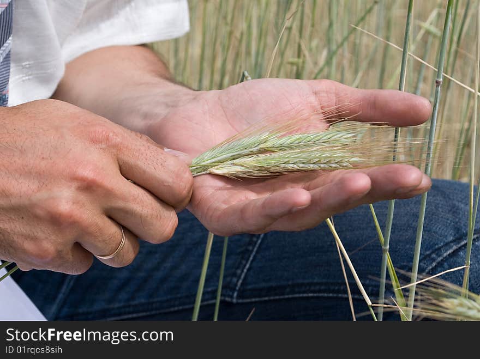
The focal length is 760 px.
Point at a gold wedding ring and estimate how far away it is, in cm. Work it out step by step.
Position in the image: (118, 249)
Edge pixels: (105, 259), (124, 232)
Span in the image = √((124 - 105)² + (259 - 232)²) = 33 px
Physical span ≈ 1.7 cm
Depth = focal length × physical span / span in the image = 760 × 1.7 / 33 = 39.2 cm
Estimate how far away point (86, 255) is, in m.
0.401
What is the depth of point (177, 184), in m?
0.391
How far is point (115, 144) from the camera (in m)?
0.385
